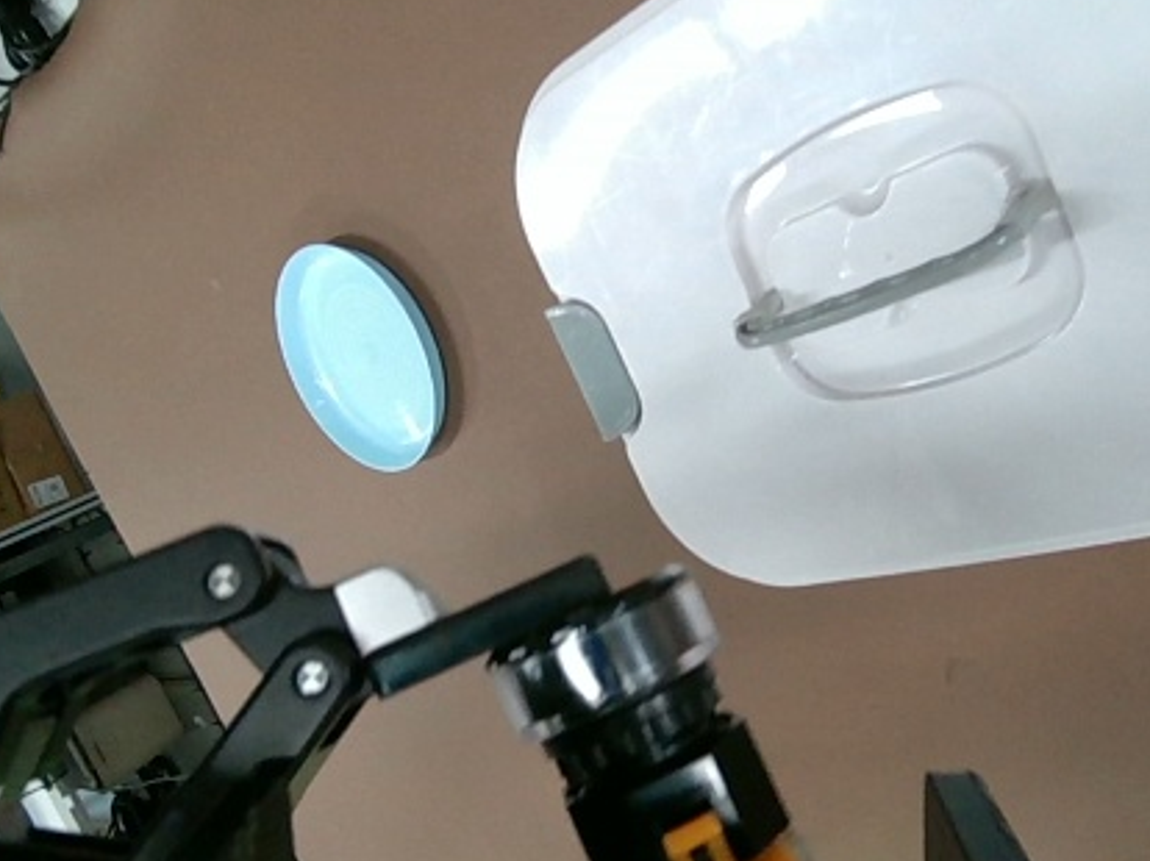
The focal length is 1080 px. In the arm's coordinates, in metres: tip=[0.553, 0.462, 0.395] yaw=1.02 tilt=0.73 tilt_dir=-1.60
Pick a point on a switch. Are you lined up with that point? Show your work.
Switch: pixel (673, 804)
Going straight down, the gripper lands at: (615, 788)
Error right in the picture ≈ 0.007 m
Error up in the picture ≈ -0.002 m
Picture right, in the arm's axes = (cos(yaw), sin(yaw)) = (cos(1.02), sin(1.02)) = (0.523, 0.852)
Picture up, in the arm's axes = (-sin(yaw), cos(yaw)) = (-0.852, 0.523)
Move = error right × picture right + error up × picture up = 0.007 × (0.523, 0.852) + (-0.002) × (-0.852, 0.523) = (0.005, 0.005) m
New position = tip + move = (0.553, 0.462) + (0.005, 0.005) = (0.558, 0.467) m
Length of the move = √(0.005² + 0.005²) = 0.007 m
Lined up (within 0.02 m)? 0.007 < 0.02, so yes
